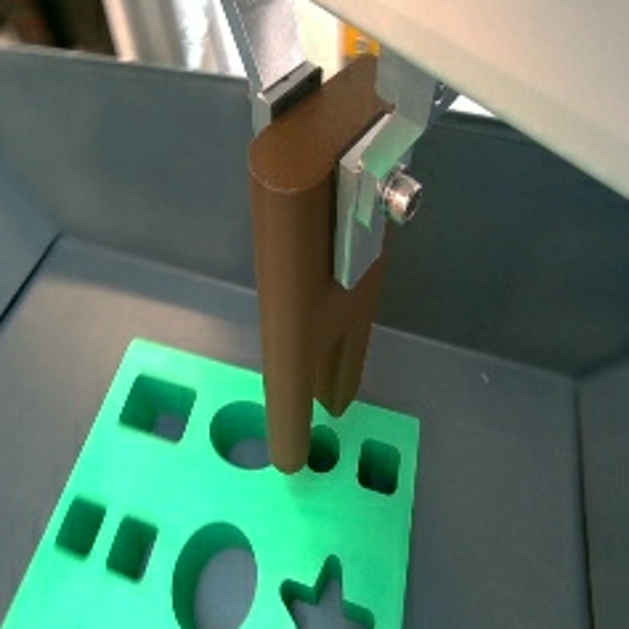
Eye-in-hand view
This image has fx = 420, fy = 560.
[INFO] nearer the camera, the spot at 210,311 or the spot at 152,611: The spot at 152,611.
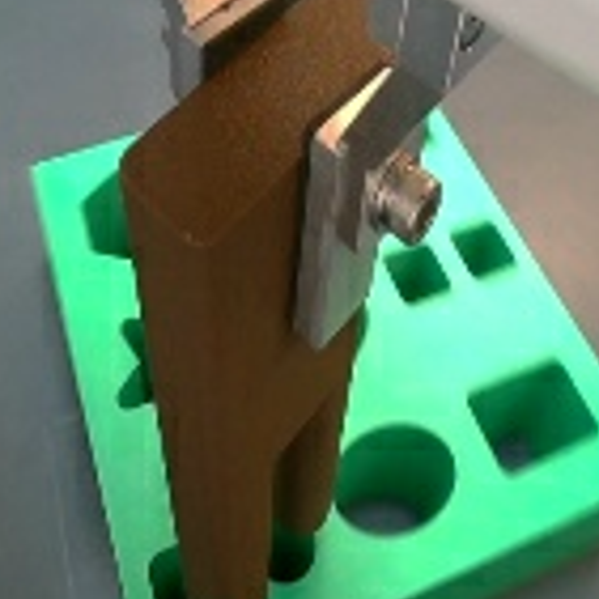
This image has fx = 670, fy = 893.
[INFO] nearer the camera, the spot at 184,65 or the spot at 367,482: The spot at 184,65.
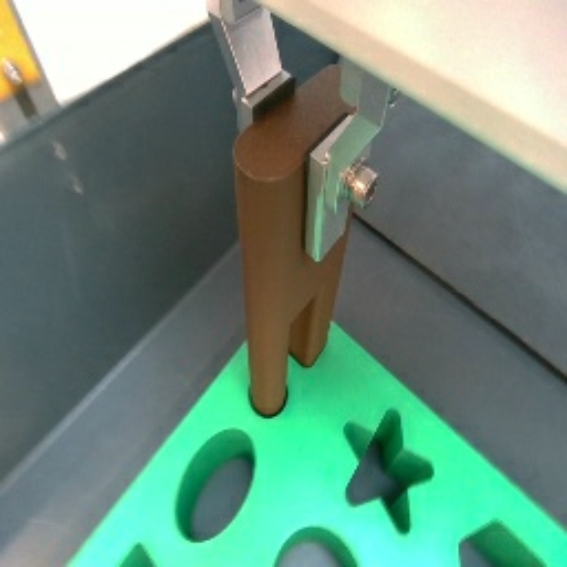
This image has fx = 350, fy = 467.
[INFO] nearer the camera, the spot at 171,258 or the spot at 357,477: The spot at 357,477.
